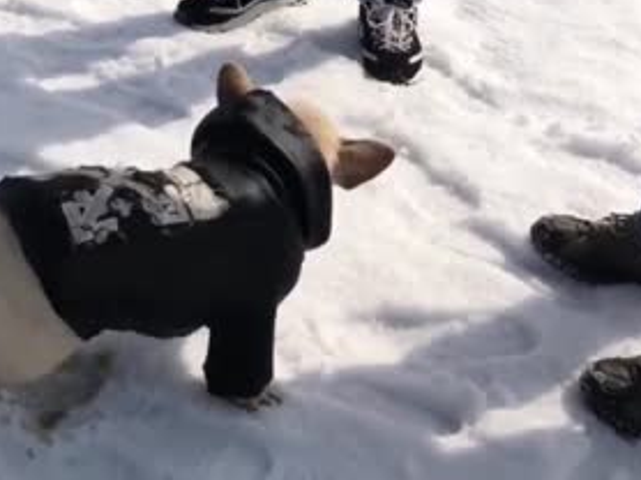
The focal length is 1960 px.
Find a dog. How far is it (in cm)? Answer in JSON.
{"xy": [151, 250], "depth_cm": 249.3}
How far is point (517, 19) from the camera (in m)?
4.01
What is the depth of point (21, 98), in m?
3.42
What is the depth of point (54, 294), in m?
2.45
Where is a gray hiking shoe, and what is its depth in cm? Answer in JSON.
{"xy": [609, 255], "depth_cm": 305.8}
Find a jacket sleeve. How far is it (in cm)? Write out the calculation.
Position in the image: (240, 351)
Edges: (227, 395), (254, 308)
Apparent size = √((254 − 227)² + (395 − 308)²) = 91 px
Physical size ≈ 12.4 cm
Distance from the camera = focal length × physical size / apparent size = 1960 × 12.4 / 91 = 267.1 cm
